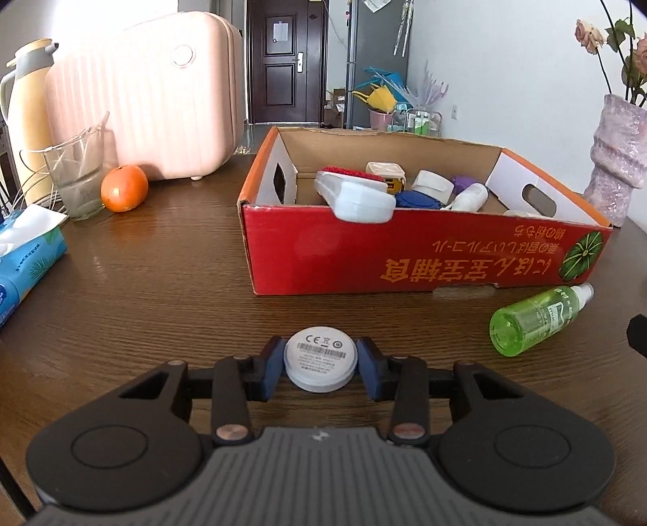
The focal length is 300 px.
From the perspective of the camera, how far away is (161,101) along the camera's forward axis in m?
0.295

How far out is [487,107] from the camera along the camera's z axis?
1.141 meters

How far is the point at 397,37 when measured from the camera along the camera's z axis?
2.104 m

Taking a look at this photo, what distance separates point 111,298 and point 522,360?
307 mm

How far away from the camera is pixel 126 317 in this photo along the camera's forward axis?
0.186 meters

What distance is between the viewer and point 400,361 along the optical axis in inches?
3.99

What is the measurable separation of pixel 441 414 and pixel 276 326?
0.369 ft

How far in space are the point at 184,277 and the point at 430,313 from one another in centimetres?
18.8

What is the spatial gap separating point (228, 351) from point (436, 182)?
26.3 cm

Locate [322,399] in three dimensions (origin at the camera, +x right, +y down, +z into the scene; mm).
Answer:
(0, 68, 150)

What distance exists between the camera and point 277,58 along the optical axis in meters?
3.571

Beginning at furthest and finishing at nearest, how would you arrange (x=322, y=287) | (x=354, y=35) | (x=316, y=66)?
(x=316, y=66), (x=354, y=35), (x=322, y=287)

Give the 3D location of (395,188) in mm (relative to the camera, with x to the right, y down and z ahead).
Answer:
(83, -93, 330)

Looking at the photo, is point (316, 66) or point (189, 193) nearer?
point (189, 193)

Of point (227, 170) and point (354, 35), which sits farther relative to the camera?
point (354, 35)

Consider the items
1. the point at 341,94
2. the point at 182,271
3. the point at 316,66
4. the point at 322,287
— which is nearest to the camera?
the point at 322,287

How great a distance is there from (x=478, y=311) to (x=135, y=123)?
1.430 ft

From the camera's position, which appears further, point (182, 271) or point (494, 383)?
point (182, 271)

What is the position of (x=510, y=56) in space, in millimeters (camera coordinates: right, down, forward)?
(807, -914, 862)

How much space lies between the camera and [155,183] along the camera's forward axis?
0.377 m

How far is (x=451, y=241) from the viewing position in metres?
0.183

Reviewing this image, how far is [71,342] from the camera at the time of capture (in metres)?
0.160

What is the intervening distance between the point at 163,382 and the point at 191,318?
114 mm
